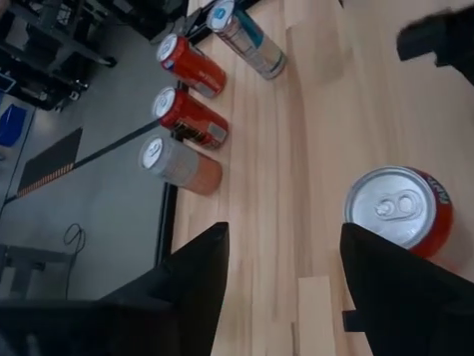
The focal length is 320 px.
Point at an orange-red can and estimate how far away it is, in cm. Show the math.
Position in the image: (184, 115)
Opposite edges: (155, 98), (225, 137)
Apparent size = √((225 − 155)² + (137 − 98)²) = 80 px
Physical size ≈ 12.8 cm
Distance = focal length × physical size / apparent size = 320 × 12.8 / 80 = 51.2 cm
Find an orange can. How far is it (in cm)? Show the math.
Position in the image: (182, 59)
Opposite edges: (161, 43), (223, 88)
Apparent size = √((223 − 161)² + (88 − 43)²) = 77 px
Physical size ≈ 13.2 cm
Distance = focal length × physical size / apparent size = 320 × 13.2 / 77 = 54.9 cm
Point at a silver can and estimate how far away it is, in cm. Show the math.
Position in the image: (233, 25)
Opposite edges: (234, 51), (259, 27)
Apparent size = √((259 − 234)² + (51 − 27)²) = 35 px
Physical size ≈ 5.1 cm
Distance = focal length × physical size / apparent size = 320 × 5.1 / 35 = 46.6 cm
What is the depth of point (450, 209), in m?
0.187
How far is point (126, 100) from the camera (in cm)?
282.4
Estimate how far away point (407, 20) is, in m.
0.369
